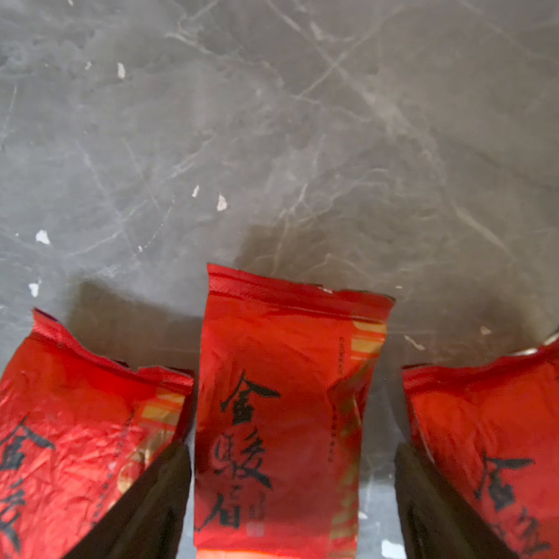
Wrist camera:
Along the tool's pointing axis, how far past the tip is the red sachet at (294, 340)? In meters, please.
0.014 m in the pointing direction.
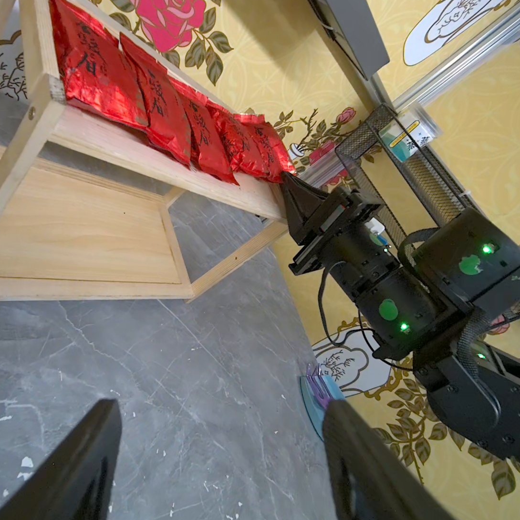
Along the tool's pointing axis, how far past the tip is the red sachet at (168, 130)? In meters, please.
0.174 m in the pointing direction.
